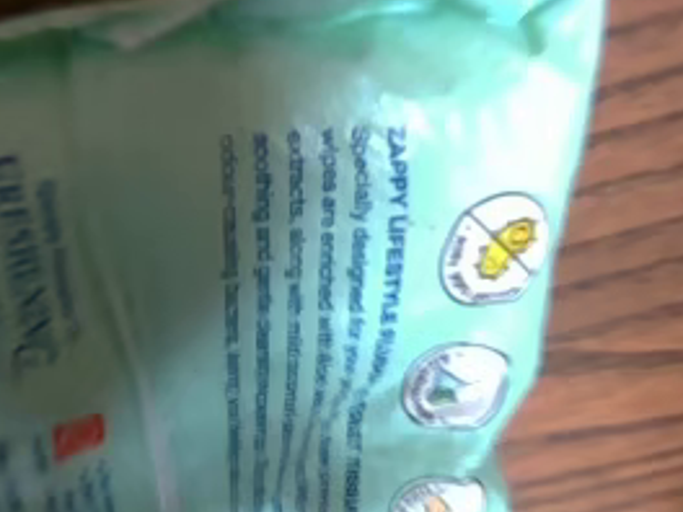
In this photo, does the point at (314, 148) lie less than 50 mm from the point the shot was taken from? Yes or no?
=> No.
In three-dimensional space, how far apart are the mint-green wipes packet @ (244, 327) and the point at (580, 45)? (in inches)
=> 2.1 in.
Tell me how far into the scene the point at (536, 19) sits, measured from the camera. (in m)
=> 0.100 m.
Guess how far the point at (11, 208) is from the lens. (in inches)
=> 3.7 in.
